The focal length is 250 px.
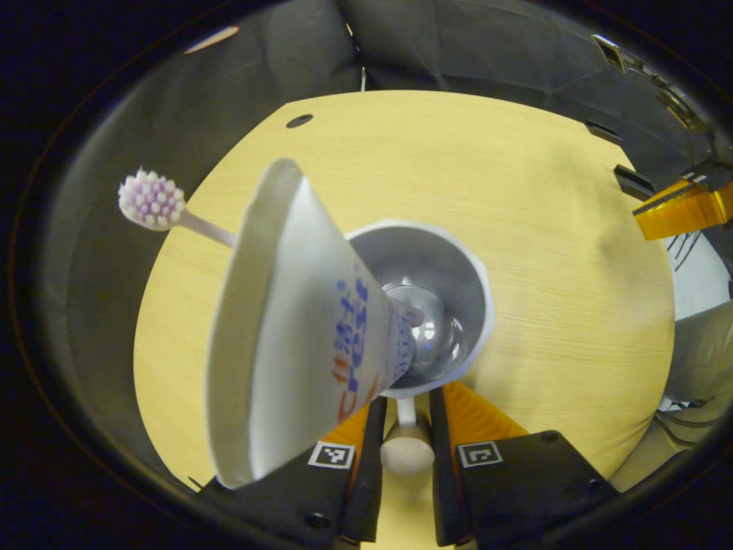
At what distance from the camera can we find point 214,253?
0.249 metres

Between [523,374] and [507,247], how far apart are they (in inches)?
5.29

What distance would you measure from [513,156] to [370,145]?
20.9cm

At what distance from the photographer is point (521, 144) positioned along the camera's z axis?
0.283 metres

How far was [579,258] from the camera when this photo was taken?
18.7 cm

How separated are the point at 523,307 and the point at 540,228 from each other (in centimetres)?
10.9

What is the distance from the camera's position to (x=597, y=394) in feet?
0.405

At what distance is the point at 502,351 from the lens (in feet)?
0.539

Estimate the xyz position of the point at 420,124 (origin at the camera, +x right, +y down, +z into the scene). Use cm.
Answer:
(7.6, -28.2, 32.5)

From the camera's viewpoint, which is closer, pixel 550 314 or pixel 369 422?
pixel 369 422

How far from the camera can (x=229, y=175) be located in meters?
0.321

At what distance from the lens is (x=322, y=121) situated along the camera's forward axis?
36.2cm

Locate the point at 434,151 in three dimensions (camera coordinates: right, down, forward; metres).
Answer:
(0.084, -0.191, 0.282)

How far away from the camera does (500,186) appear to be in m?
0.240

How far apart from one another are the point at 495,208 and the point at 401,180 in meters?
0.112

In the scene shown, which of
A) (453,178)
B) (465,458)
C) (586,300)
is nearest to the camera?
(465,458)

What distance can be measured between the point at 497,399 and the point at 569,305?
0.123 metres

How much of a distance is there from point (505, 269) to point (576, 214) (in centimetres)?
15.7

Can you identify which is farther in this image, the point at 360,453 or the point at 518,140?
the point at 518,140

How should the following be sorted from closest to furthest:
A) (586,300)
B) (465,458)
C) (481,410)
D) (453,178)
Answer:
(465,458) < (481,410) < (586,300) < (453,178)

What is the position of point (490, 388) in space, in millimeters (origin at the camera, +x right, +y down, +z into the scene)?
(93, 102, 153)

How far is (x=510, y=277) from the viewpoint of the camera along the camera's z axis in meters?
0.191
